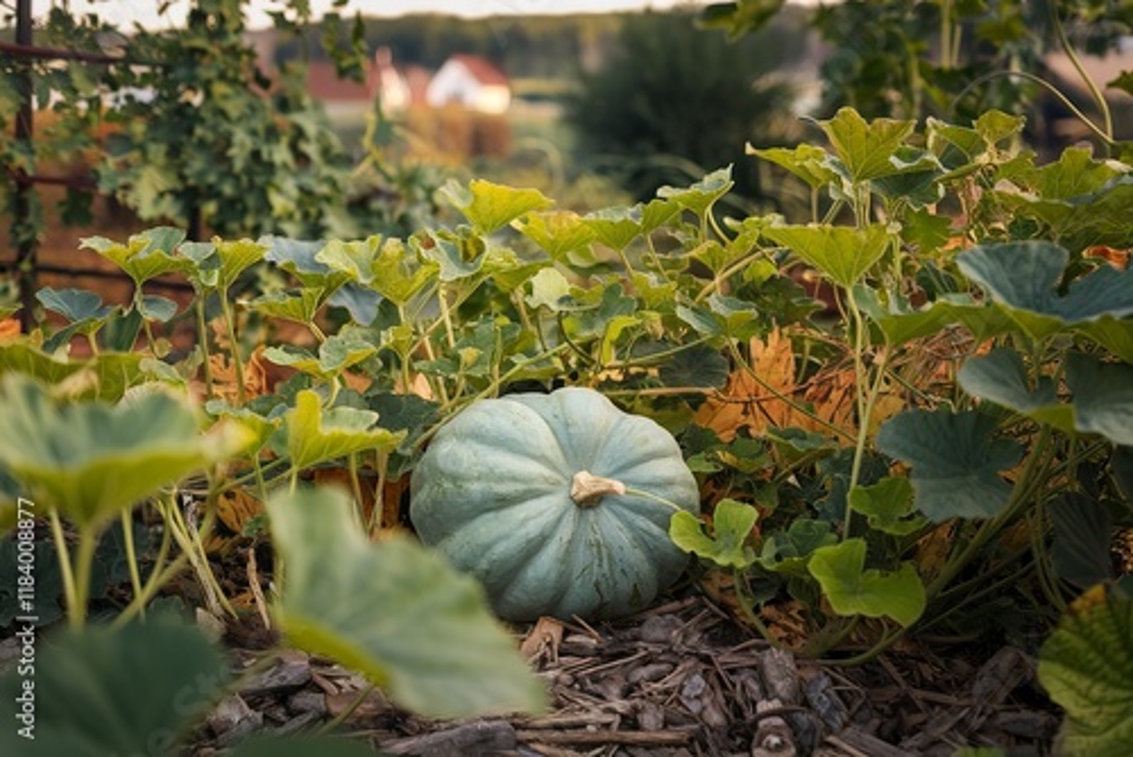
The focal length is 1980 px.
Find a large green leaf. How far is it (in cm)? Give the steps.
Location: (393, 613)
Edges: (268, 511), (535, 710)
Span in the image = sqrt((535 - 268)^2 + (710 - 511)^2) = 333 px
Real span ≈ 25.4 cm
Distance from the camera = focal length * real span / span in the image = 1980 * 25.4 / 333 = 151.0 cm
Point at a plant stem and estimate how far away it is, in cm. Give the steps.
Location: (862, 397)
Edges: (846, 536), (853, 288)
Span in the image = sqrt((853 - 846)^2 + (536 - 288)^2) = 248 px
Real span ≈ 24.4 cm
Distance from the camera = focal length * real span / span in the image = 1980 * 24.4 / 248 = 194.8 cm
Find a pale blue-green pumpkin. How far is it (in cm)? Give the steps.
Location: (556, 504)
Edges: (413, 472), (696, 513)
Span in the image = sqrt((696 - 413)^2 + (513 - 472)^2) = 286 px
Real span ≈ 27.3 cm
Distance from the camera = focal length * real span / span in the image = 1980 * 27.3 / 286 = 189.0 cm
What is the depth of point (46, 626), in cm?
188.1
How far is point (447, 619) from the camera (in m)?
1.519
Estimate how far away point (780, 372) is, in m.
2.031
